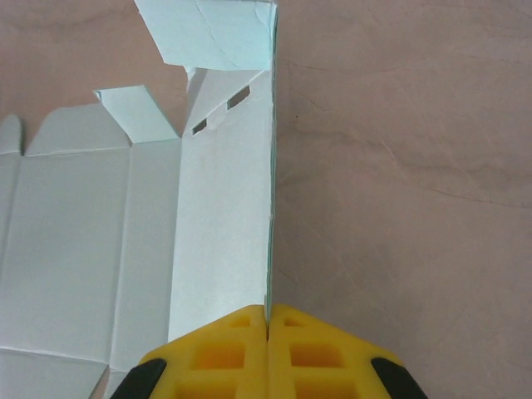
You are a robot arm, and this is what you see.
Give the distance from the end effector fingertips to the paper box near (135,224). I estimate 5.9 in.
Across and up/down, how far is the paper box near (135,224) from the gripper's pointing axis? It's 3.3 in left and 1.4 in down.
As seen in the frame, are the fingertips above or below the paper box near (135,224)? In the frame, the fingertips are below the paper box near (135,224).
